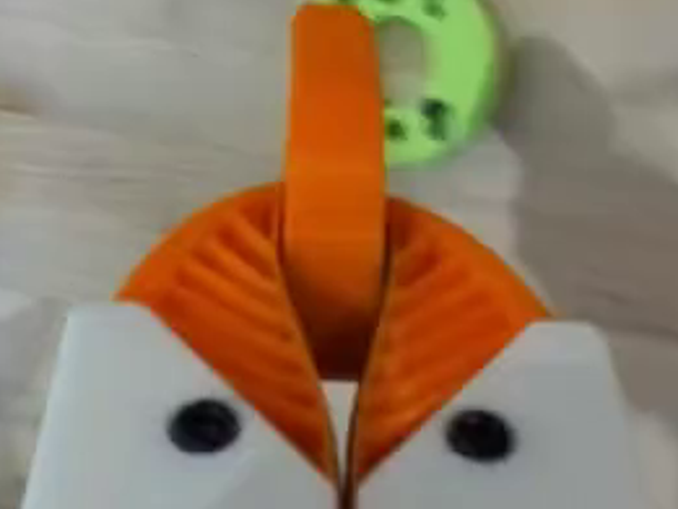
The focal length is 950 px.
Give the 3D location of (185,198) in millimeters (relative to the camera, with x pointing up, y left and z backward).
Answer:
(27, 73, -453)

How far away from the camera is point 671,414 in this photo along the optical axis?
395 millimetres

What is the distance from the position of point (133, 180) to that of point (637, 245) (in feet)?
0.771

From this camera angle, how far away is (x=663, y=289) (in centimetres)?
39.2

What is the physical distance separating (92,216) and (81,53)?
0.081 meters

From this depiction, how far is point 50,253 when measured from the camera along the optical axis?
0.479 meters

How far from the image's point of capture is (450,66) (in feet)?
1.273

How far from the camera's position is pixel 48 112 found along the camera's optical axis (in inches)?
18.57

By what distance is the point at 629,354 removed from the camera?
0.398 meters

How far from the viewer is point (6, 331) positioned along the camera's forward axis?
1.614 feet

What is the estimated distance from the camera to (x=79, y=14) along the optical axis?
18.13 inches

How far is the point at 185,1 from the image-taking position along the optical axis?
1.453ft

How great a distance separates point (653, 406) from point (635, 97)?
12.7 centimetres

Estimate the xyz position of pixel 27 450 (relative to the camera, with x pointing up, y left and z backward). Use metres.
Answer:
(-0.100, 0.160, -0.494)

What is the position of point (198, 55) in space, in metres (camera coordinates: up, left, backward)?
(0.095, 0.067, -0.444)
